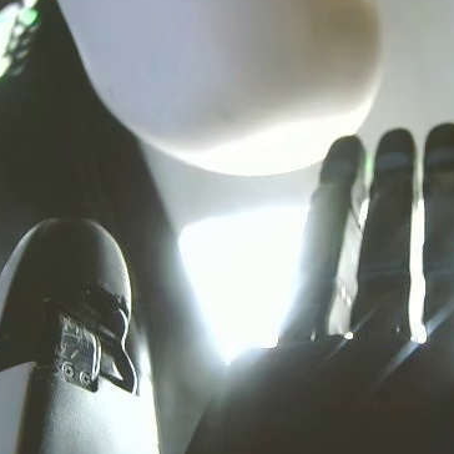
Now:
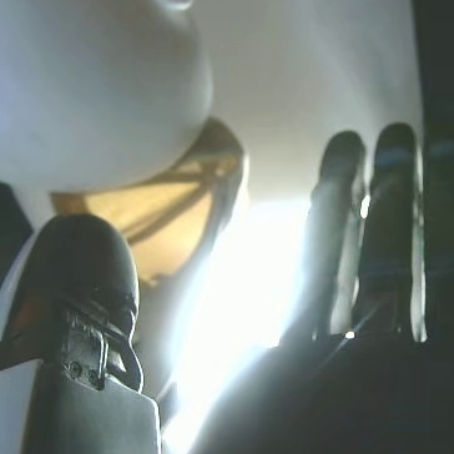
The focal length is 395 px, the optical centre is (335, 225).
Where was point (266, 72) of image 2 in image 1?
[403, 52]
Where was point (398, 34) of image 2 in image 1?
out of view
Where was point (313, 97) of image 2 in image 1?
[451, 82]
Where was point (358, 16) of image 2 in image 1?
out of view
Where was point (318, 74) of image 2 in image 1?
out of view
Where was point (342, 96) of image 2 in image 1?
out of view
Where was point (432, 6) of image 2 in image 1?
out of view
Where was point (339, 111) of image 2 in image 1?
out of view
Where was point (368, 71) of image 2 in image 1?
out of view
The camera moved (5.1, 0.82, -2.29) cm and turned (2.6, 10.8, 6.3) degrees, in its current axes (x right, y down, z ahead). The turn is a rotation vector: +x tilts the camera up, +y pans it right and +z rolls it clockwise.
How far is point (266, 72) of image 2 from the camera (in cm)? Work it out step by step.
Match in image 1: (403, 52)
Lens distortion: small
With the camera's turn undone = (403, 52) rotated by (-2.6, -10.8, -6.3) degrees = (310, 72)
Parallax in x = 310 - 266 = 44 px
Pixels from centre = 310 - 335 = -25 px
Depth = (focal length * move right - pixels from centre * move ahead) / parallax = (395 * 5.1 - (-25) * (-2.29)) / 44 = (2014.5 - 57.25) / 44 = 1957.25 / 44 = 44.5 cm
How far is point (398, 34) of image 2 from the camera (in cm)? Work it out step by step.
Match in image 1: out of view, so can't triangulate
Estimated depth: about 41.2 cm
